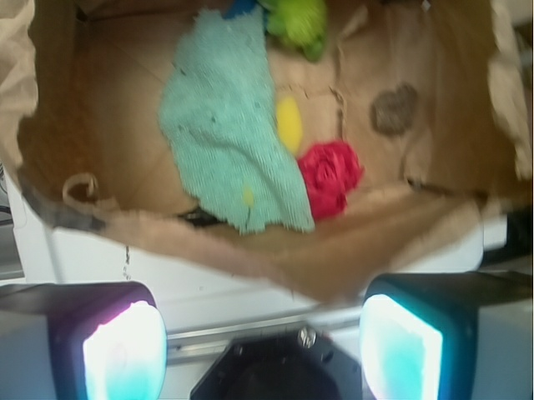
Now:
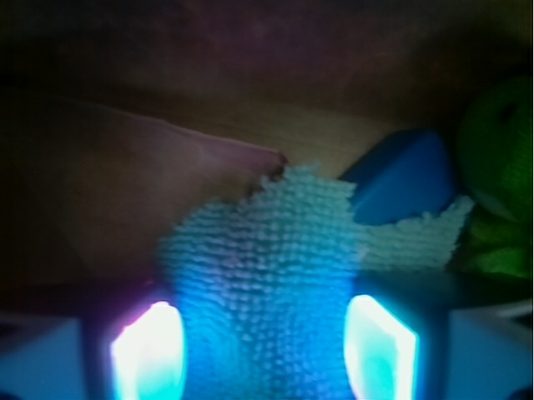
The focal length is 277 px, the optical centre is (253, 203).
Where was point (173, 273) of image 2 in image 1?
[178, 65]
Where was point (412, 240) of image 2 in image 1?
[248, 27]
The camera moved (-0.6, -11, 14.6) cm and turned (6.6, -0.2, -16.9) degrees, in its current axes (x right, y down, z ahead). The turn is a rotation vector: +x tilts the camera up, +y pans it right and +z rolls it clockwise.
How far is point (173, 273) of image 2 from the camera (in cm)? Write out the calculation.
Same point in image 1: (178, 65)
Lens distortion: small
Corrected for the turn = (178, 65) rotated by (-6.6, 0.2, 16.9) degrees = (219, 88)
Disparity in y = 88 - 273 = -185 px
Pixels from centre = 88 - 203 = -115 px
Depth = (focal length · move down - pixels from centre · move ahead) / disparity = (277 · (-11) - (-115) · 14.6) / (-185) = (-3047 - (-1679)) / (-185) = -1368 / (-185) = 7.4 cm
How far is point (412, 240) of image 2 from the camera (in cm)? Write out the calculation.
Same point in image 1: (248, 27)
Lens distortion: too large to triangulate
Depth by eye ≈ 6.3 cm
